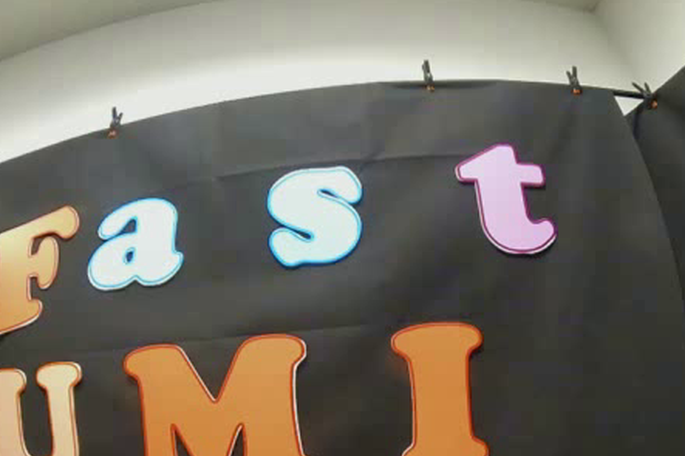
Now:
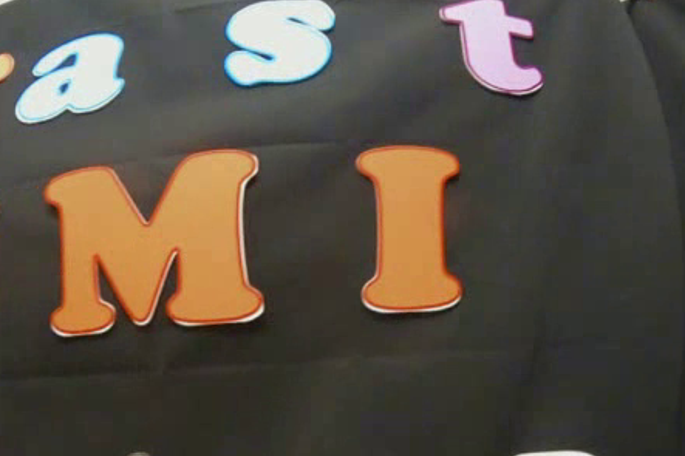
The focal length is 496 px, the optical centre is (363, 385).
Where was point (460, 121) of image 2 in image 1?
[480, 287]
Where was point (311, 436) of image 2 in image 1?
out of view
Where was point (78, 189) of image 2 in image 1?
[152, 364]
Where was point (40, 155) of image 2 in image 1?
[115, 323]
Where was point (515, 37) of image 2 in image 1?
[527, 188]
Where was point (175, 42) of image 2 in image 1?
[223, 214]
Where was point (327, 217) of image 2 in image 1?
[368, 392]
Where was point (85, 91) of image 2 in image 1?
[149, 263]
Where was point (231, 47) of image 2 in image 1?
[273, 223]
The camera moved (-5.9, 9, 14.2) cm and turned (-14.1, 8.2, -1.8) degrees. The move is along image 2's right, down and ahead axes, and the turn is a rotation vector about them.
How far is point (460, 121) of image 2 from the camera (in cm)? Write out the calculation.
Match in image 1: (480, 287)
Lens distortion: too large to triangulate
Depth ≈ 72.6 cm
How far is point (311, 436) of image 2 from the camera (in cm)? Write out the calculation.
Match in image 1: out of view, so can't triangulate
Depth ≈ 80.0 cm
